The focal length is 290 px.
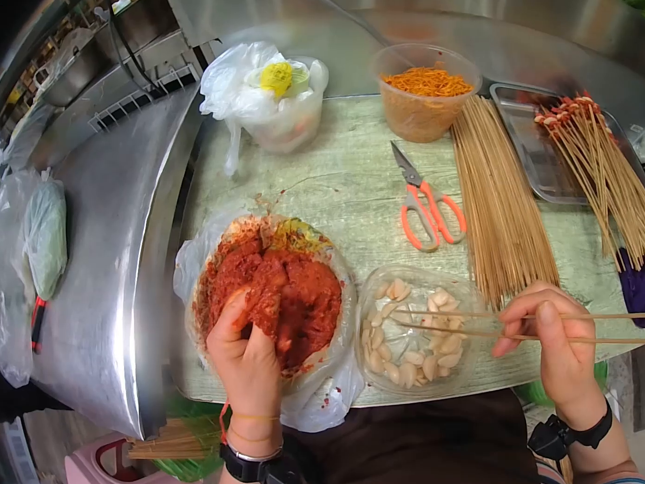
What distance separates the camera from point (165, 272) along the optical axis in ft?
1.29

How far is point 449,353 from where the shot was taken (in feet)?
0.99

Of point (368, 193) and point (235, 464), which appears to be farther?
point (368, 193)

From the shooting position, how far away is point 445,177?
1.370 ft

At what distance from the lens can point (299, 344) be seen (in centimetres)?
31.1

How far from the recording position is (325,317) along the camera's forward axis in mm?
309

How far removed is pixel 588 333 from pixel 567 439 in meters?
0.15

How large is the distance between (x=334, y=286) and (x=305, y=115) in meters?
0.28

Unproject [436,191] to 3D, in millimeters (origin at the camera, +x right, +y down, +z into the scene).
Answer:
(170, -81, 406)

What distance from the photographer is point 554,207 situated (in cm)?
37.0

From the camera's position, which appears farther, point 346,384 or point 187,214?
point 187,214

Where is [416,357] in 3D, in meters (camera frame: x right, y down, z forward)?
(0.109, 0.137, 0.306)

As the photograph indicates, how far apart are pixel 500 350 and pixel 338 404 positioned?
0.21 metres

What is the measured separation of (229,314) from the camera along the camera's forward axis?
226mm

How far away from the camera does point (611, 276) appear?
301 millimetres

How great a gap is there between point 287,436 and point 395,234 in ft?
1.22

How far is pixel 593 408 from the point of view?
0.13 m

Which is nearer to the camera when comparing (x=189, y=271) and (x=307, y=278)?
(x=307, y=278)

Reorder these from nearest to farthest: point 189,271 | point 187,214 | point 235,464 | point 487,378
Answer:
point 235,464
point 487,378
point 189,271
point 187,214

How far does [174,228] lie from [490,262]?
492 millimetres

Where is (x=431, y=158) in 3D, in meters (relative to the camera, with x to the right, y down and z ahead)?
(0.175, -0.143, 0.438)

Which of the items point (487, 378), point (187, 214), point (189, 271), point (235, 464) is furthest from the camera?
point (187, 214)

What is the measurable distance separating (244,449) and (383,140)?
0.48 m
